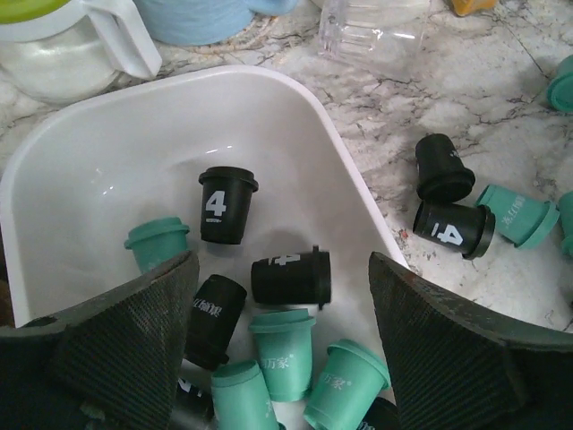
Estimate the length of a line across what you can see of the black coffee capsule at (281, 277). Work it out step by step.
Actual size ≈ 4.4 cm
Endpoints: (252, 277), (330, 277)
Size in pixels = 330 - 252 = 78 px
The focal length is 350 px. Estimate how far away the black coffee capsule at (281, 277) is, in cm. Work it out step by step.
Depth = focal length * actual size / size in pixels = 350 * 4.4 / 78 = 19.7 cm
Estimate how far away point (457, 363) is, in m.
0.07
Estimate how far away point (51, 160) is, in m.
0.18
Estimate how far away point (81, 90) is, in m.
0.24
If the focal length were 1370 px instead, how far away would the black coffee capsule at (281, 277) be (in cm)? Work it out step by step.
Depth = focal length * actual size / size in pixels = 1370 * 4.4 / 78 = 77.3 cm
